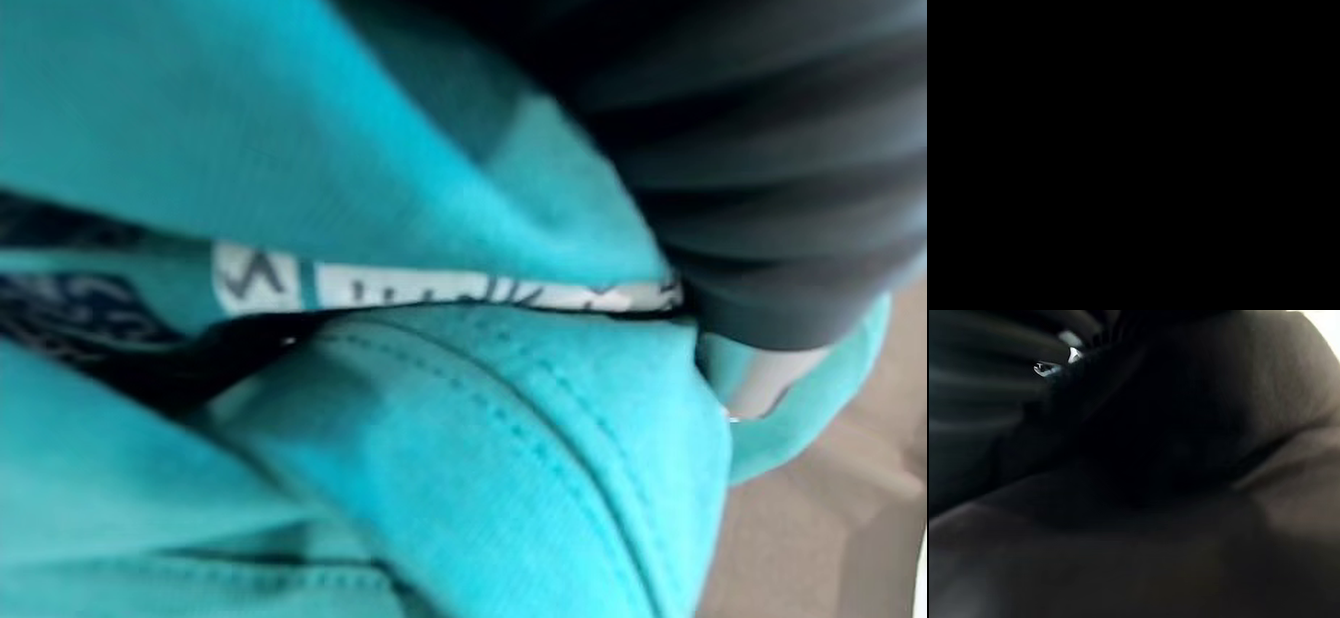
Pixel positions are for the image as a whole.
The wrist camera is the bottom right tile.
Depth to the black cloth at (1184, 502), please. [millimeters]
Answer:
About 74 mm from the camera.
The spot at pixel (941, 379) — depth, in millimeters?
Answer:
The depth is 62 mm.
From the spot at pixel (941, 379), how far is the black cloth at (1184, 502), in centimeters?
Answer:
Approximately 8.4 cm.
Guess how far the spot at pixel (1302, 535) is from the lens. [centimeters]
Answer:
Depth: 7.9 cm.
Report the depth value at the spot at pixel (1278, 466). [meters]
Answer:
Somewhere near 0.099 m.
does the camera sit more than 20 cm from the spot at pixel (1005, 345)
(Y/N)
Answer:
N
